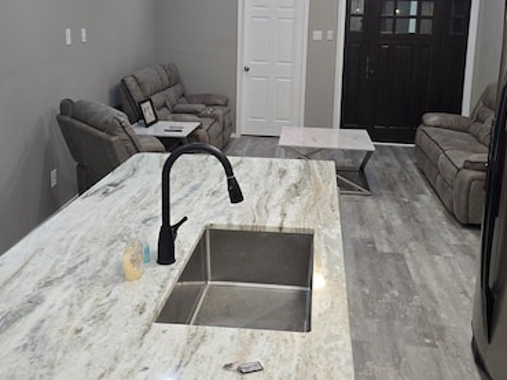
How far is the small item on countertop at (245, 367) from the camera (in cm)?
117.2
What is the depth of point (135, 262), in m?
1.55
